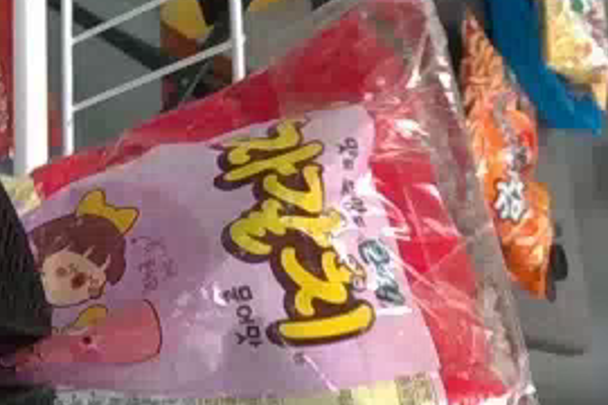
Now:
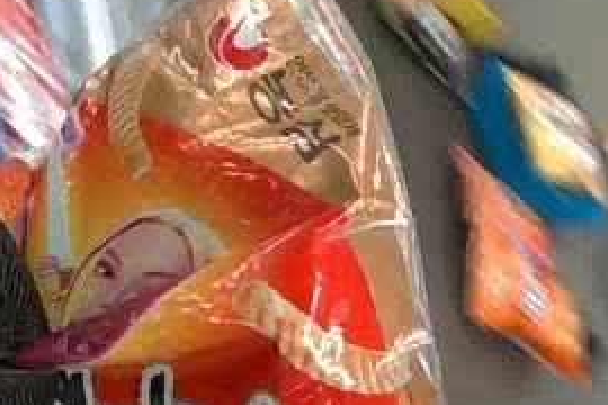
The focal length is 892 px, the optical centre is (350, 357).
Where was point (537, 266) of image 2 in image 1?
[521, 164]
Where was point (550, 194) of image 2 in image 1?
[552, 88]
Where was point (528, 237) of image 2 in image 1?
[520, 131]
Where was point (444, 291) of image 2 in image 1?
hidden
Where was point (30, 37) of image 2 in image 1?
out of view
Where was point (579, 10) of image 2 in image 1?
out of view
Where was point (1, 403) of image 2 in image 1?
on the gripper
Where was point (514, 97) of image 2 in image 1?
out of view
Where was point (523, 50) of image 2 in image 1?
out of view
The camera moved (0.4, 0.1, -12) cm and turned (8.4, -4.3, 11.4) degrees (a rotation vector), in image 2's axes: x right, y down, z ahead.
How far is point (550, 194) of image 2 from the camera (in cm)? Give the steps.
Match in image 1: (552, 88)
Lens distortion: small
Corrected for the turn = (552, 88) rotated by (-8.4, 4.3, -11.4) degrees = (571, 181)
Disparity in x = 571 − 550 = 21 px
Pixels from centre = 571 − 350 = 221 px
Depth = (focal length × move right − pixels from centre × move ahead) ÷ disparity = (892 × 0.4 − 221 × (-12)) ÷ 21 = (356.8 − (-2652)) ÷ 21 = 3008.8 ÷ 21 = 143.3 cm
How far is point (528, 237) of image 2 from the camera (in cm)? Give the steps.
Match in image 1: (520, 131)
Lens distortion: small
Corrected for the turn = (520, 131) rotated by (-8.4, 4.3, -11.4) degrees = (549, 228)
Disparity in x = 549 − 528 = 21 px
Pixels from centre = 549 − 350 = 199 px
Depth = (focal length × move right − pixels from centre × move ahead) ÷ disparity = (892 × 0.4 − 199 × (-12)) ÷ 21 = (356.8 − (-2388)) ÷ 21 = 2744.8 ÷ 21 = 130.7 cm
